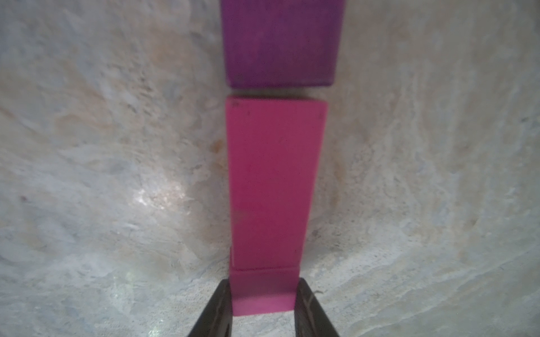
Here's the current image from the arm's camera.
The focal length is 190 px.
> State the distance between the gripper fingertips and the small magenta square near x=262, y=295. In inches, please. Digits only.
0.4
